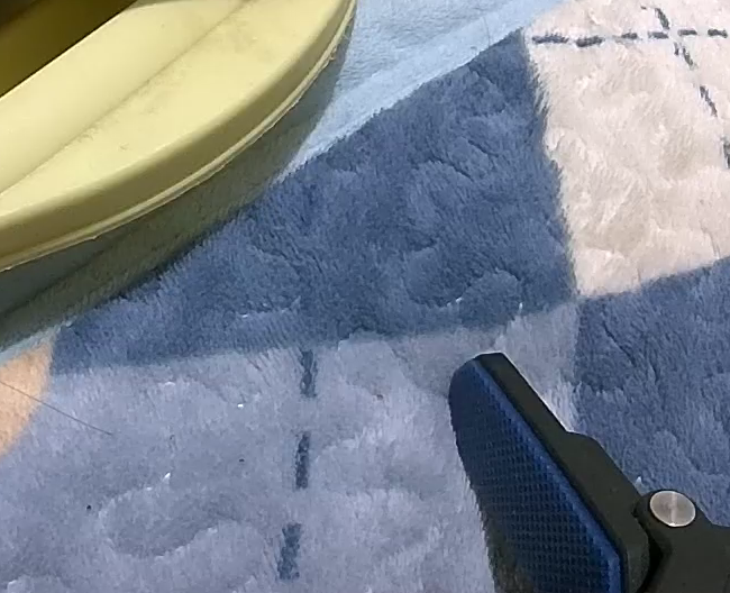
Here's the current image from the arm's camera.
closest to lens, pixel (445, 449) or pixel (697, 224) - Pixel (445, 449).
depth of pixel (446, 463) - 0.119 m.
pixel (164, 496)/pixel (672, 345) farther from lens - Pixel (672, 345).
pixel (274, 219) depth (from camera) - 0.131 m.
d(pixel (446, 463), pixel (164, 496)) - 0.046 m.
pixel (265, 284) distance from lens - 0.125 m.
